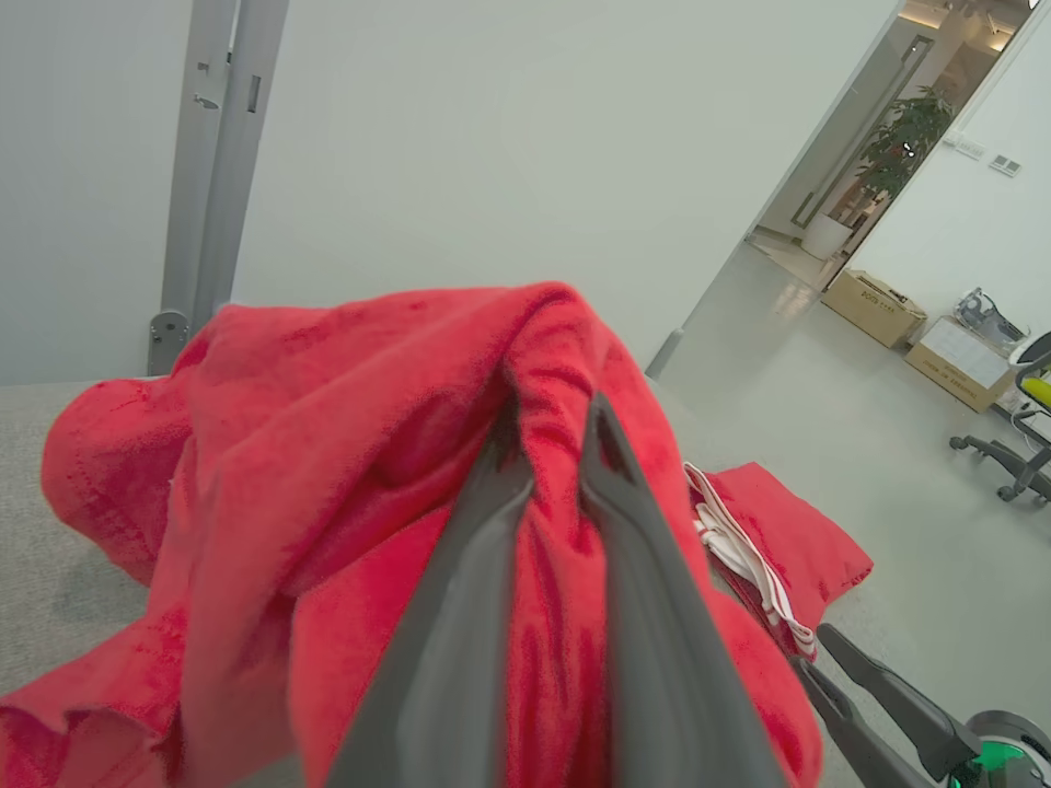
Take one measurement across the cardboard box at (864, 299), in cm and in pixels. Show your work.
Physical size ≈ 52.2 cm
Edge pixels: (836, 280), (911, 332)
Apparent size = sqrt((911 - 836)^2 + (332 - 280)^2) = 91 px
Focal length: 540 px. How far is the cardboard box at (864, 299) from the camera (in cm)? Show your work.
Depth = focal length * physical size / apparent size = 540 * 52.2 / 91 = 309.8 cm
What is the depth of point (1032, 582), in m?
1.71
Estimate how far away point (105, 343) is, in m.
0.57
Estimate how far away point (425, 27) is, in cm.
51.6
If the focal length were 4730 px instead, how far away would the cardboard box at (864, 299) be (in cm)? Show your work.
Depth = focal length * physical size / apparent size = 4730 * 52.2 / 91 = 2713.3 cm
